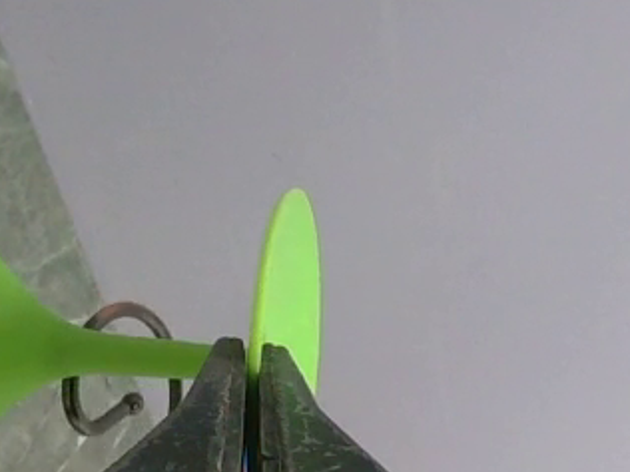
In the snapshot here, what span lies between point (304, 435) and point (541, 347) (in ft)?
1.592

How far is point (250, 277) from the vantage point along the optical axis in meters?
0.627

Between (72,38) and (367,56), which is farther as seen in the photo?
(72,38)

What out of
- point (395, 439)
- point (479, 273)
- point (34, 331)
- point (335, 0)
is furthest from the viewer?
point (395, 439)

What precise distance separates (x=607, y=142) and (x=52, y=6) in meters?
0.384

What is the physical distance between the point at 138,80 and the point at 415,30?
0.210m

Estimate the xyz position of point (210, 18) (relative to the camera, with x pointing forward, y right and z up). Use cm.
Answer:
(51.4, -6.9, 14.3)

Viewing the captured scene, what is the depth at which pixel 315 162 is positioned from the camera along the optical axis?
1.784 feet

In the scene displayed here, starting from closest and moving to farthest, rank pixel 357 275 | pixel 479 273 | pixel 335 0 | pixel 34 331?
1. pixel 34 331
2. pixel 335 0
3. pixel 479 273
4. pixel 357 275

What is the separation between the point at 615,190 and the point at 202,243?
1.022 ft

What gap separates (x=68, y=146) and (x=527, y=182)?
35.7 centimetres

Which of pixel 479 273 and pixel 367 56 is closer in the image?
pixel 367 56

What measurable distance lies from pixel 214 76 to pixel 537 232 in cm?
23.8

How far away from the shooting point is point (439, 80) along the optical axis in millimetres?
478

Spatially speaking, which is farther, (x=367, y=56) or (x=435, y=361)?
(x=435, y=361)

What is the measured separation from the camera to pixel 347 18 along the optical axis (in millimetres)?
479

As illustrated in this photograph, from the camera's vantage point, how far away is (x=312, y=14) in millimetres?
486

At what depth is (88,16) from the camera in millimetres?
548

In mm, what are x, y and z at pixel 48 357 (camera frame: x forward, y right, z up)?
(173, -60, -28)

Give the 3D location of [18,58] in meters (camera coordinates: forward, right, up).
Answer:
(0.591, -0.228, 0.137)

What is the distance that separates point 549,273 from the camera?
51.9 cm

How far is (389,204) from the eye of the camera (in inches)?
21.21

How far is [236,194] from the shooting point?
0.586 m
